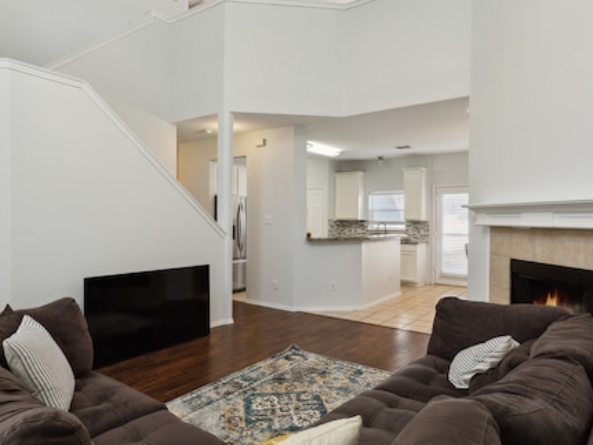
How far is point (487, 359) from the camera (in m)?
1.996
